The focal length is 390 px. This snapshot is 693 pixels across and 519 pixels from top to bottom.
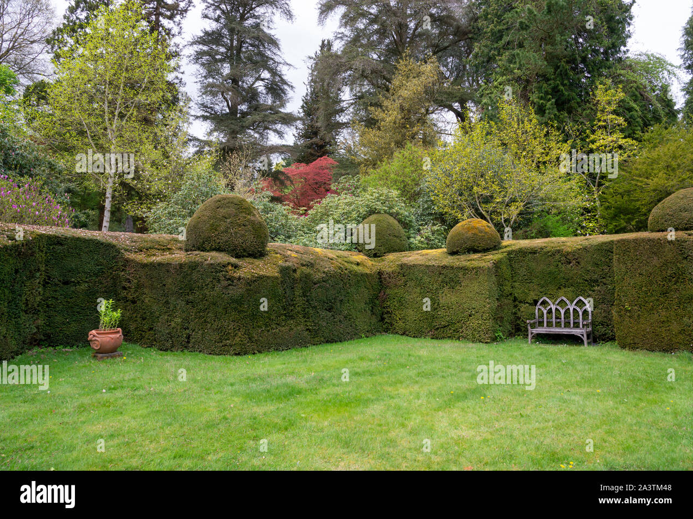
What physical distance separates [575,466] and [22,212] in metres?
11.9

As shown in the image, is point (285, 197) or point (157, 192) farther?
point (285, 197)

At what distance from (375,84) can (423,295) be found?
60.8 ft

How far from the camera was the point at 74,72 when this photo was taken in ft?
53.9

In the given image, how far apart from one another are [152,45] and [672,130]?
74.6 ft

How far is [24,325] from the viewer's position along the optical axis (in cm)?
735

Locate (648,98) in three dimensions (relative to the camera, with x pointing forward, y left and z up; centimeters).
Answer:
(1973, -1525, 812)

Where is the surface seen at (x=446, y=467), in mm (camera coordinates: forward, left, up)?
(3564, -908, -1898)

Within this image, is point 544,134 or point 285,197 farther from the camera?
point 285,197

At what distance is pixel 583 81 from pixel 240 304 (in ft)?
68.0

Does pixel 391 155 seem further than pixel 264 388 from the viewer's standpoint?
Yes

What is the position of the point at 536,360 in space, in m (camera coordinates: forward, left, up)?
(7.88, -3.84, -2.04)

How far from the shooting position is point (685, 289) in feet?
26.2

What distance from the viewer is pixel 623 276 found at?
8.72 metres

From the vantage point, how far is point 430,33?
25196 mm

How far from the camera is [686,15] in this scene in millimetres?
27979

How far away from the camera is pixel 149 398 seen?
5433 mm

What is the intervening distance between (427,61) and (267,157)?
37.4ft

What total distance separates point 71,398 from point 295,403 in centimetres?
304

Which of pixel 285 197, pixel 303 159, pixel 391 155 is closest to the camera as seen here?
pixel 391 155

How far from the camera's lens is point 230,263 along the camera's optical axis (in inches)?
350

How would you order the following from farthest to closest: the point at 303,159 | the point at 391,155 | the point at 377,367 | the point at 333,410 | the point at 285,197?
the point at 303,159, the point at 285,197, the point at 391,155, the point at 377,367, the point at 333,410
